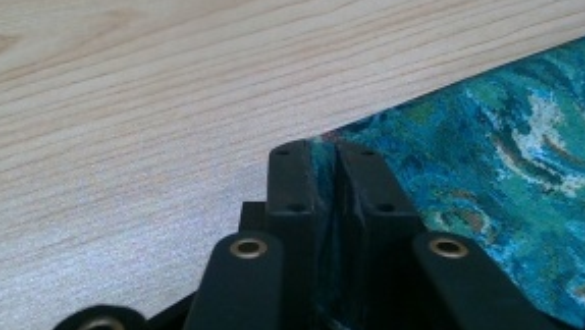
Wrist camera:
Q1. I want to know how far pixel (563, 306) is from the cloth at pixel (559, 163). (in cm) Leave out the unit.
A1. 3.5

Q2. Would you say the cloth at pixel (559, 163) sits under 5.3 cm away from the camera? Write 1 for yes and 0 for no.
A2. 0

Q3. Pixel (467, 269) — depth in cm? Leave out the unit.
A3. 6.7

